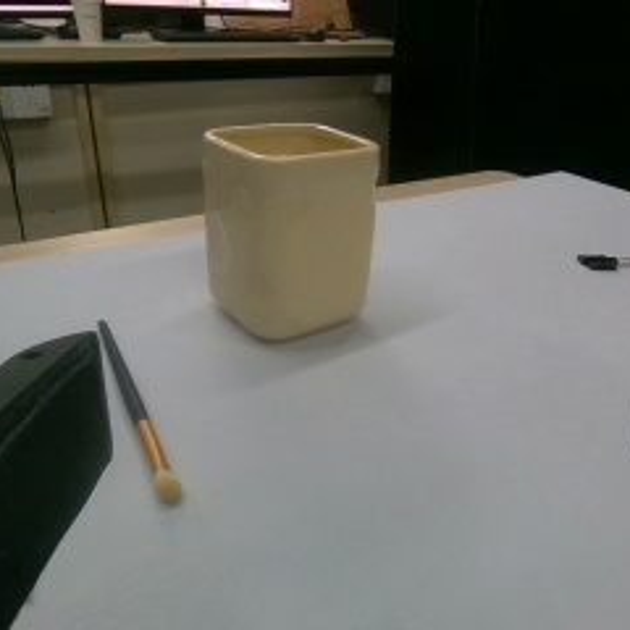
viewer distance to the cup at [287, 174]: 0.284 meters
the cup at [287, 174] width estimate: 0.098 meters
